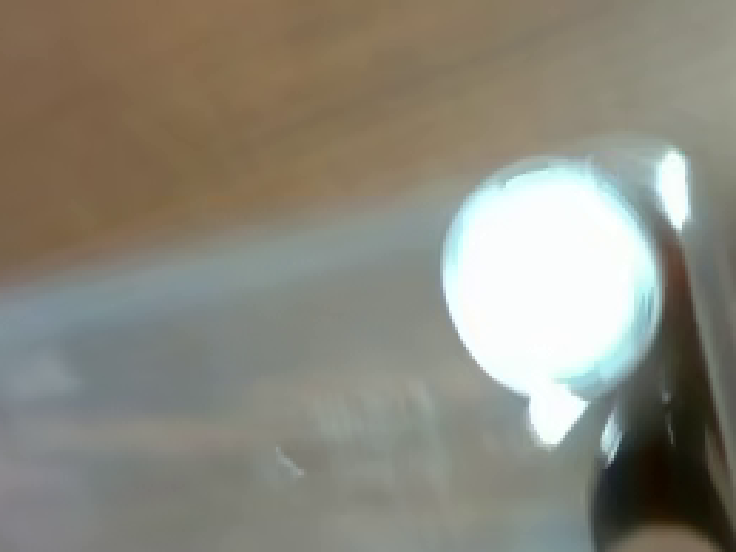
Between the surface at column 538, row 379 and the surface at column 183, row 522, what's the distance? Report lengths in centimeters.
22.0 centimeters
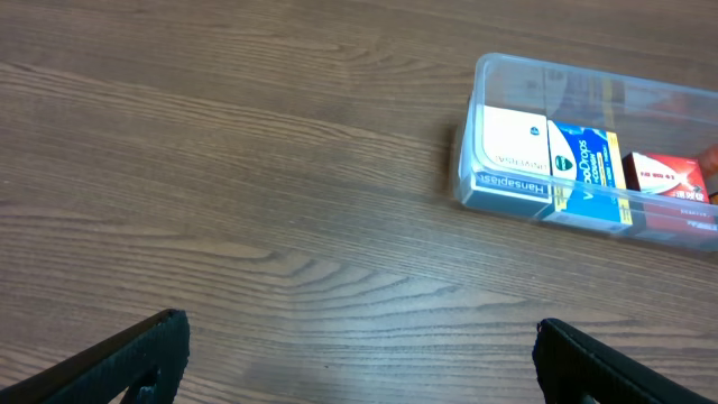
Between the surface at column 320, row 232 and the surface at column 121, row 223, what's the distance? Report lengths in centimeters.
19.4 centimeters
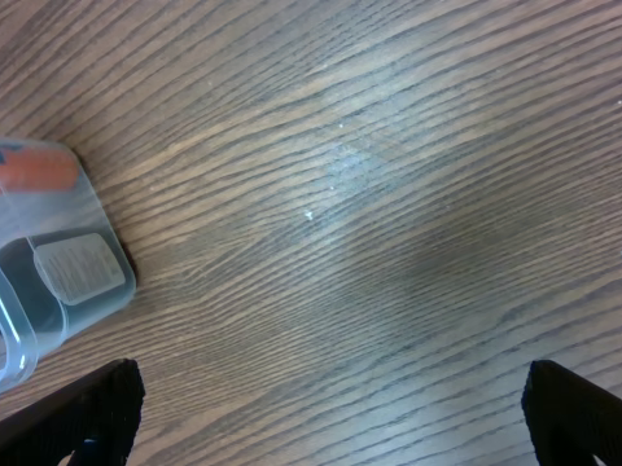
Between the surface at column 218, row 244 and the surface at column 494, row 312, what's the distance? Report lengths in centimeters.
16.6 centimeters
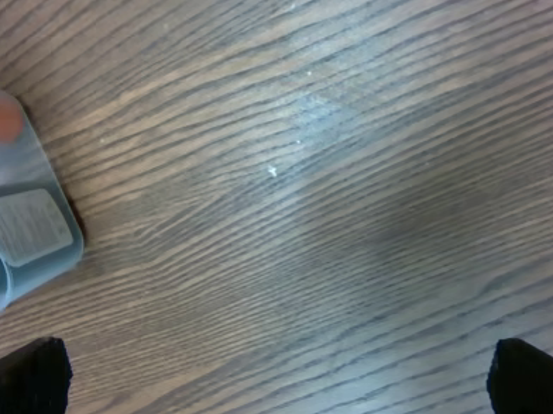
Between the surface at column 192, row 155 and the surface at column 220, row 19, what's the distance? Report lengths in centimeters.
7.3 centimeters
